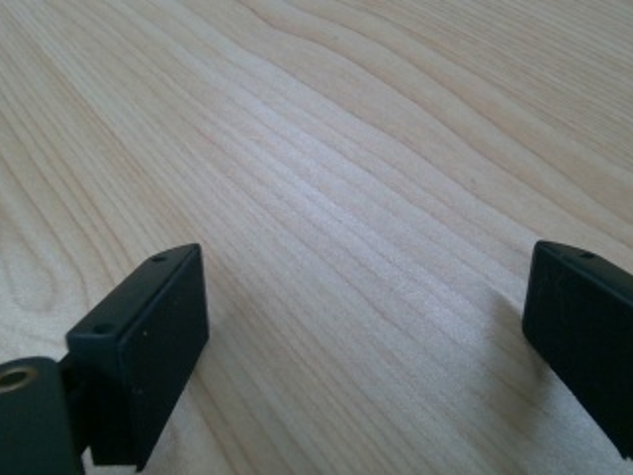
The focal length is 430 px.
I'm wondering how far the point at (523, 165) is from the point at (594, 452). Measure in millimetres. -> 77 millimetres
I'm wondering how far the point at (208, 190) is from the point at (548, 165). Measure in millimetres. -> 100 millimetres
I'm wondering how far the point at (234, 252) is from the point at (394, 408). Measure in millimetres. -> 55 millimetres
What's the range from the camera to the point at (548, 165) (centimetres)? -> 12.5 centimetres
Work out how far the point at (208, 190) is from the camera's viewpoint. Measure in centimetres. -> 12.4 centimetres
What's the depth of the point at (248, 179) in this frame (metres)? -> 0.125 metres
